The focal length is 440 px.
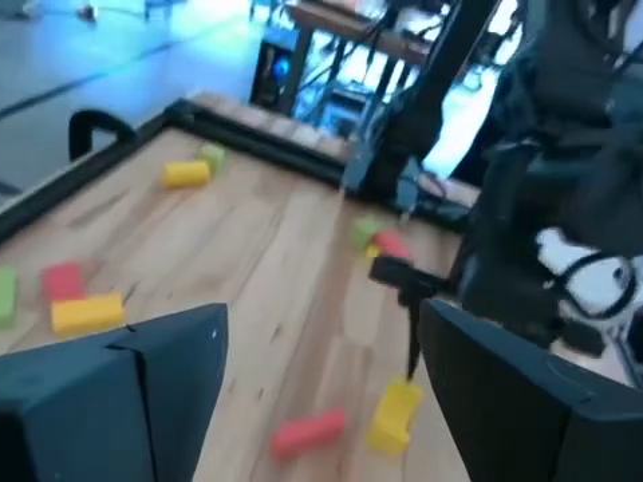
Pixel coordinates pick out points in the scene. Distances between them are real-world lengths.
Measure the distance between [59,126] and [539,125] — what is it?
242.0cm

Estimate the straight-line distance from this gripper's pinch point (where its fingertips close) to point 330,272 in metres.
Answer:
0.439

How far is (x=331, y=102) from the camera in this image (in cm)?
301.4

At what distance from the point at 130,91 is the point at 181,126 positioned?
7.465 ft

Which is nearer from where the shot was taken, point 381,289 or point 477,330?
point 477,330

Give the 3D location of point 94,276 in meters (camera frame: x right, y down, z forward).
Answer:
(-0.236, 0.037, 0.430)

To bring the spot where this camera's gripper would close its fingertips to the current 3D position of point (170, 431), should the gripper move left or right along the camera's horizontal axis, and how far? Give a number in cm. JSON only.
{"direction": "left", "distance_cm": 2.4}

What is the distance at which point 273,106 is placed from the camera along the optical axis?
8.643 feet

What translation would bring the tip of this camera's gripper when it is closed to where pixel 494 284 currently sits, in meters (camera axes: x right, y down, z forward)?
(0.116, 0.009, 0.194)

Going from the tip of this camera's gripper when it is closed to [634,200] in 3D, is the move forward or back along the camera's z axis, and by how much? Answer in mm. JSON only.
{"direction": "forward", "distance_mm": 159}

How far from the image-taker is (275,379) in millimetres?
406

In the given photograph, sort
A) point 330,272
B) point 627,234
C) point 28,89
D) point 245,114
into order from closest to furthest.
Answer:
point 627,234
point 330,272
point 245,114
point 28,89

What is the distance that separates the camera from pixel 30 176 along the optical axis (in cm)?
178.2

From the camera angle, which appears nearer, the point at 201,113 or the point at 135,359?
the point at 135,359

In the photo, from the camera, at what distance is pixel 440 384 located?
0.315ft

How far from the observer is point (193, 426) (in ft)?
0.254

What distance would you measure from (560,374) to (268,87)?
9.037ft

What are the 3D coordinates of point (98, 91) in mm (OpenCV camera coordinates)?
(-1352, -906, 2518)

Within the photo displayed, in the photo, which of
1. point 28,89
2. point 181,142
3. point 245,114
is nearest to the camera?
point 181,142

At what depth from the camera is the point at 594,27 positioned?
0.346 metres

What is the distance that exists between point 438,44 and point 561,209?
361 millimetres

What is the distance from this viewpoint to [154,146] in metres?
0.648

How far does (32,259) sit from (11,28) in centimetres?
338.6

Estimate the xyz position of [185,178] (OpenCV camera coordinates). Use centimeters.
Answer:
(-18.8, -8.6, 58.5)

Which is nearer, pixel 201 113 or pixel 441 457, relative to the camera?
pixel 441 457

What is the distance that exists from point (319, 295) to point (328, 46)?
2727mm

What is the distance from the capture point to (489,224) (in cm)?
34.1
